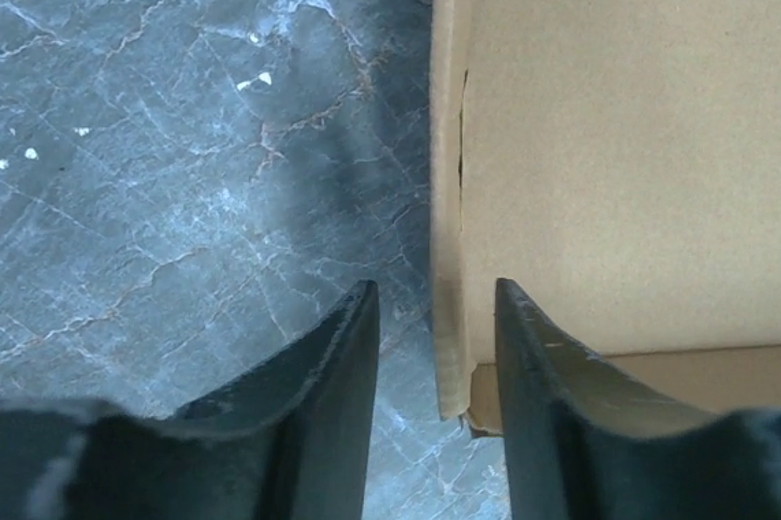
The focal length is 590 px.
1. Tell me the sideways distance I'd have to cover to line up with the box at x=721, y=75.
8.6 centimetres right, more or less.
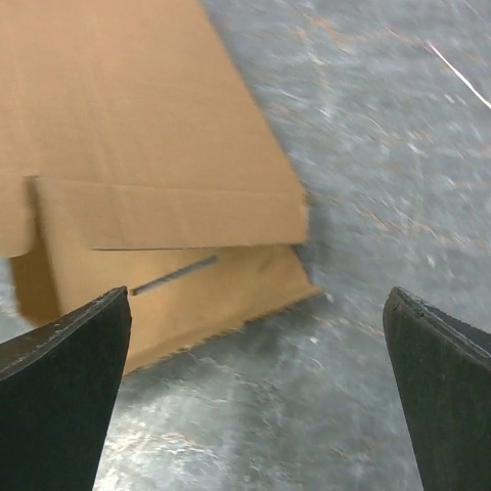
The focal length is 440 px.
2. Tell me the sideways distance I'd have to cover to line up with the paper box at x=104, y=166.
5.7 centimetres left, more or less.
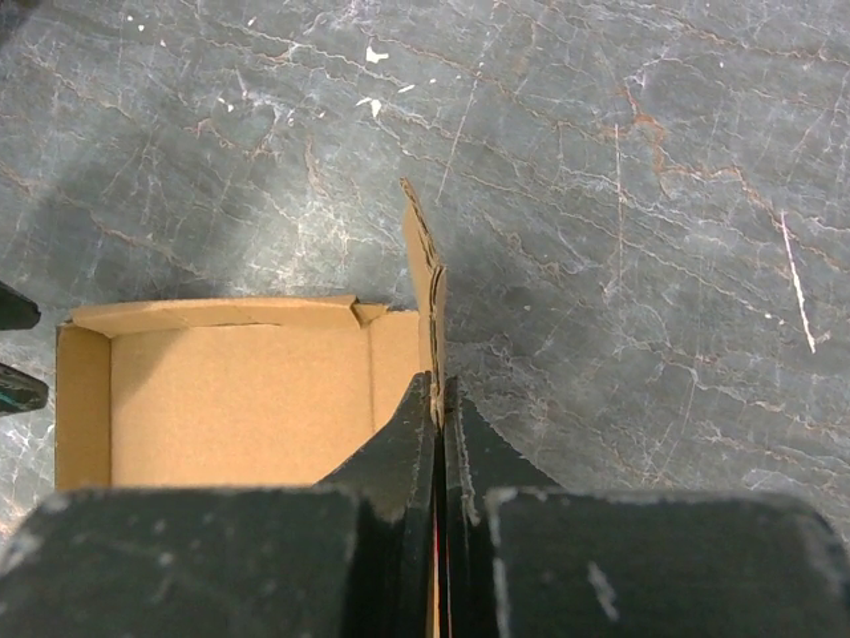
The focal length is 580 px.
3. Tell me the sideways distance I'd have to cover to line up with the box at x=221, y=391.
10.9 centimetres left, more or less.
